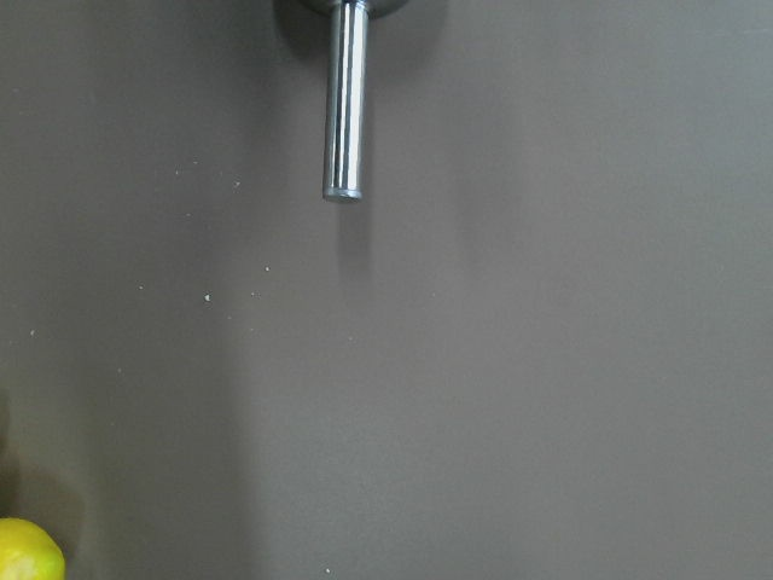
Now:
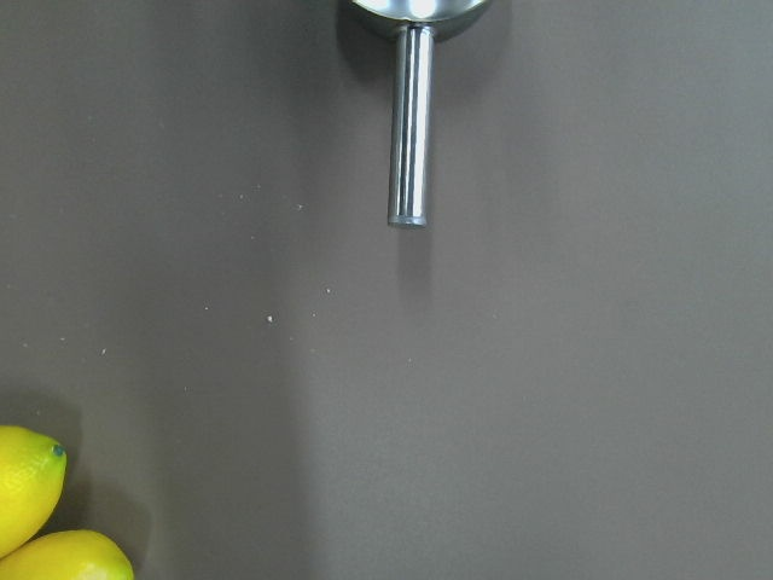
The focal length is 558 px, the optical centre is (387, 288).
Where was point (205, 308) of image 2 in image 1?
[140, 287]
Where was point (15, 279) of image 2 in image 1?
out of view
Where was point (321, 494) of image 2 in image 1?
[261, 476]
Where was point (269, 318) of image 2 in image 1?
[207, 297]
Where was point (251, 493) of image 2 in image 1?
[189, 476]
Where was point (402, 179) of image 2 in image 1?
[337, 151]
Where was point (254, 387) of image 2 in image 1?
[191, 367]
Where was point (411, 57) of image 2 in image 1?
[345, 31]
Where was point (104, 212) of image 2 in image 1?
[31, 187]
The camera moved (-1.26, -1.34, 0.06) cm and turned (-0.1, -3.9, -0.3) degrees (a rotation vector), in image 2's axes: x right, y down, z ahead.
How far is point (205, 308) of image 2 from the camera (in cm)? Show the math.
In image 1: (140, 287)
Lens distortion: small
Without the rotation = (140, 287) rotated by (0.1, 3.9, 0.3) degrees = (184, 285)
Disparity in y = 285 - 308 = -23 px
Pixels from centre = 285 - 288 = -3 px
Depth = (focal length · move down - pixels from centre · move ahead) / disparity = (558 · (-1.34) - (-3) · 0.06) / (-23) = (-747.72 - (-0.18)) / (-23) = -747.54 / (-23) = 32.5 cm
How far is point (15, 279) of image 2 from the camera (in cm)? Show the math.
In image 1: out of view, so can't triangulate
Depth by eye ≈ 31.7 cm
